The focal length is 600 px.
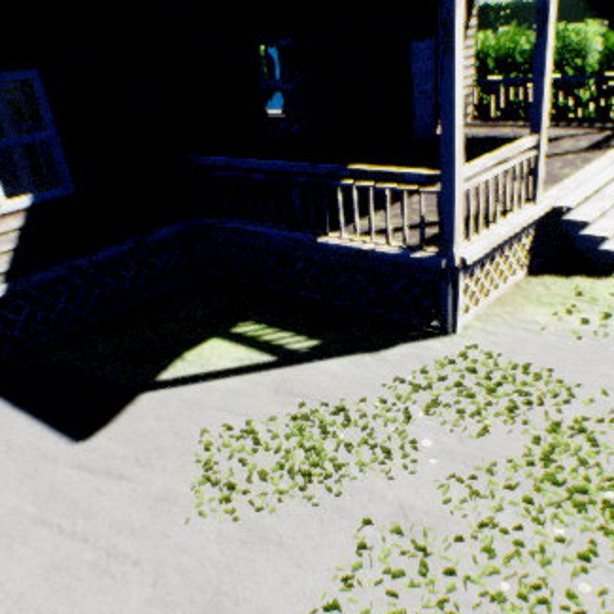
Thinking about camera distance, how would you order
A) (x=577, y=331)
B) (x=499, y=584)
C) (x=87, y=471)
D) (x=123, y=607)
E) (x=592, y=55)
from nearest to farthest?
(x=499, y=584) → (x=123, y=607) → (x=87, y=471) → (x=577, y=331) → (x=592, y=55)

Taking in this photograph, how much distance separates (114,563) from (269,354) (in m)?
3.60

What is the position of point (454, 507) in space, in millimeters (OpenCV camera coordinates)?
(1274, 1736, 4964)

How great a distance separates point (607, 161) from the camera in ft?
36.4

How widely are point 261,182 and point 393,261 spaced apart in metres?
4.38

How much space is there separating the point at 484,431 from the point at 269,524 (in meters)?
2.31

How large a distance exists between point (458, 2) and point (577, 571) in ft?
18.0

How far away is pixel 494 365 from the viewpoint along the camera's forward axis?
703 centimetres

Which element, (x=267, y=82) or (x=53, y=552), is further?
(x=267, y=82)

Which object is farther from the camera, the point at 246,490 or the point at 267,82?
the point at 267,82

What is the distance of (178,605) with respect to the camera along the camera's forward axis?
4418 mm

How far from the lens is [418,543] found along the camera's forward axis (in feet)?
15.3

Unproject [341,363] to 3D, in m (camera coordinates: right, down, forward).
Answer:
(0.45, 0.75, 7.53)

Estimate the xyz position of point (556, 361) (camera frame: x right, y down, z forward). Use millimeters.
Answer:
(2969, 682, 6959)

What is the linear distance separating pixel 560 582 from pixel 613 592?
1.17 ft

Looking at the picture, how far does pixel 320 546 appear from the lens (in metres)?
4.77

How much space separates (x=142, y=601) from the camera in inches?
177

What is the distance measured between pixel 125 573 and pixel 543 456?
3765 millimetres

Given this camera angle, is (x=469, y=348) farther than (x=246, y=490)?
Yes

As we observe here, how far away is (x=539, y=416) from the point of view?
6.02 meters

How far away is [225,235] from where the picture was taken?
1031cm

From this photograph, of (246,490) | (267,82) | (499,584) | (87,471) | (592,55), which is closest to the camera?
(499,584)

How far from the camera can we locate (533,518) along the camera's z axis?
15.4 feet
